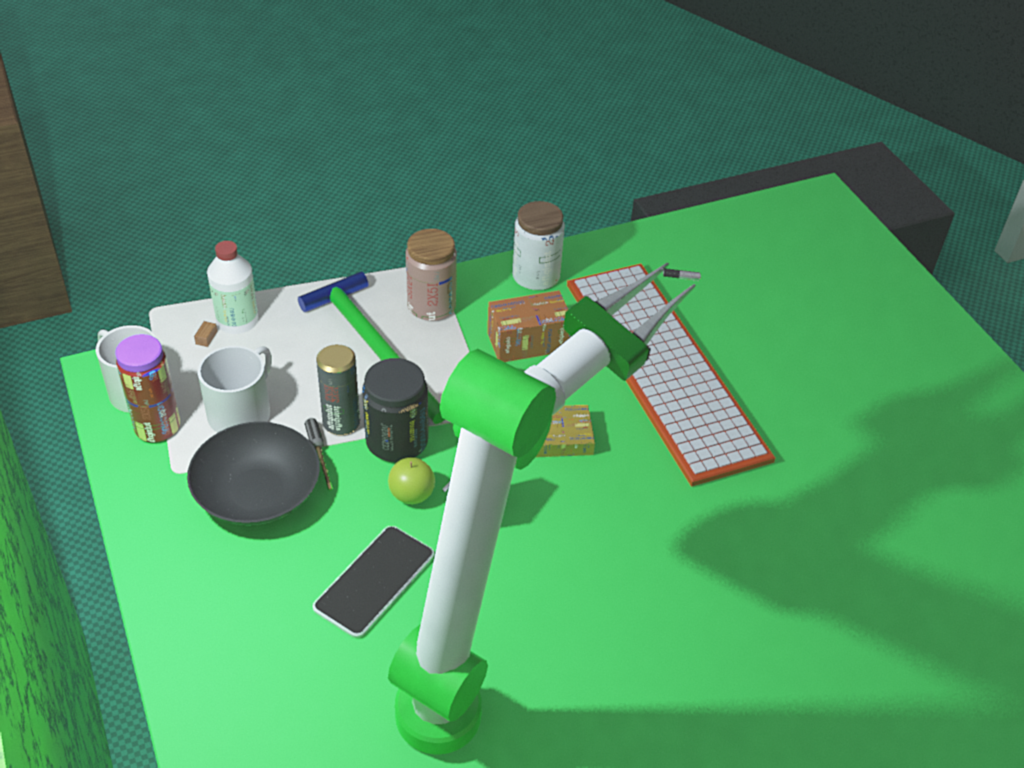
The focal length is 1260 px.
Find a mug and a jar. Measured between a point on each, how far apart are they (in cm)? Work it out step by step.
Mug: pixel (234, 376), depth ~ 178.3 cm
Jar: pixel (538, 245), depth ~ 191.6 cm
Difference in the image plane ~ 47.6 cm
Depth difference = 191.6 - 178.3 = 13.3 cm
Straight-line distance = sqrt(difference in the image plane**2 + depth difference**2) = sqrt(47.6**2 + 13.3**2) = 49.4 cm
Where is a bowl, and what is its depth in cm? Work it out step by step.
Location: (253, 472)
Edges: (187, 473), (318, 473)
Apparent size = 318 - 187 = 131 px
True size ~ 17.1 cm
Depth = focal length * true size / apparent size = 1260 * 17.1 / 131 = 164.5 cm
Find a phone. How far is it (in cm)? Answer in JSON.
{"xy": [373, 581], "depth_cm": 158.6}
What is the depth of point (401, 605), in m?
1.573
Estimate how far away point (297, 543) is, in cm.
163.2
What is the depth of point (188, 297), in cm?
297.4
